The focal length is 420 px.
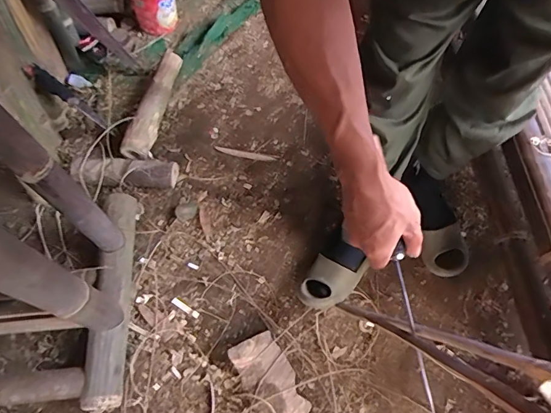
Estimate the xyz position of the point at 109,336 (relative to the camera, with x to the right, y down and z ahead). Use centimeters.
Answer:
(-34.5, 27.1, 90.5)

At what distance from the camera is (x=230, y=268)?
103.7cm

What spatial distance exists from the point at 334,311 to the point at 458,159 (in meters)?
0.43

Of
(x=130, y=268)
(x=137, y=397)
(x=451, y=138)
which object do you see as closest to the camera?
(x=451, y=138)

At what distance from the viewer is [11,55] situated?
107.1 cm

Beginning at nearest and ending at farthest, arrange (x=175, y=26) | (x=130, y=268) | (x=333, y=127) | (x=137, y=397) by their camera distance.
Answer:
1. (x=333, y=127)
2. (x=137, y=397)
3. (x=130, y=268)
4. (x=175, y=26)

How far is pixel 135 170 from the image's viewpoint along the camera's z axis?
3.591ft

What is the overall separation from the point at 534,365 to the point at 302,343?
69.6 centimetres

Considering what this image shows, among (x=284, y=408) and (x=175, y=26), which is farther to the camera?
(x=175, y=26)

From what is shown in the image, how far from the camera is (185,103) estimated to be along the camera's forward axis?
1.28 m

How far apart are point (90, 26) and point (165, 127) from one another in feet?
1.28

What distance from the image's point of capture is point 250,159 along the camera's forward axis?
1.19 meters

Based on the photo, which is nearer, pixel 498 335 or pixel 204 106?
pixel 498 335

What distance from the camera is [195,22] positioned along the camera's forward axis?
1445mm

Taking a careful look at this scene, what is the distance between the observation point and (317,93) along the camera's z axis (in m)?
0.39

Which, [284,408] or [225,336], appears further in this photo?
[225,336]

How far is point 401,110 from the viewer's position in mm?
705

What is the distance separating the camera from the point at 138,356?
0.96m

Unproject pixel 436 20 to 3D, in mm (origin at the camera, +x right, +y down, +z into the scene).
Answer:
(225, -261, 579)

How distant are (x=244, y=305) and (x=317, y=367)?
0.21m

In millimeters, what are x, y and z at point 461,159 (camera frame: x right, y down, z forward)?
(382, -96, 850)

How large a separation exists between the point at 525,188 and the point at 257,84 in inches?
32.51

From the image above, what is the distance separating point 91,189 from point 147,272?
0.28 meters
